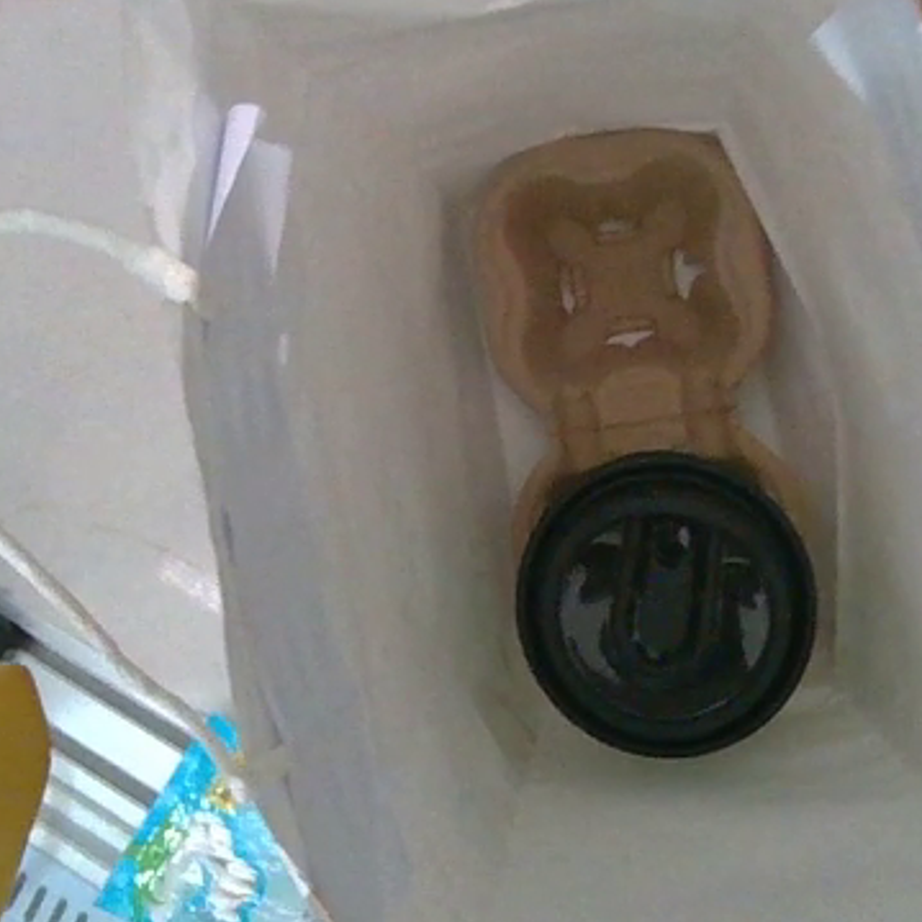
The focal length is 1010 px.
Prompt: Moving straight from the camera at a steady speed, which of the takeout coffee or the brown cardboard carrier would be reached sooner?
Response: the takeout coffee

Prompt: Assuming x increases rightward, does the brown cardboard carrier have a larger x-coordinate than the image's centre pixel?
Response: yes

